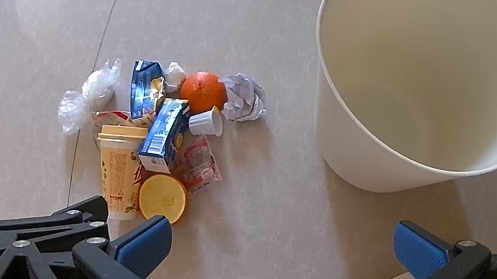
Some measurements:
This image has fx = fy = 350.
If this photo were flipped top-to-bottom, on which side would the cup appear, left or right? Left
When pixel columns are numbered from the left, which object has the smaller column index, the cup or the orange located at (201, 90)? The cup
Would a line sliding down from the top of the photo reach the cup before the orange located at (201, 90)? No
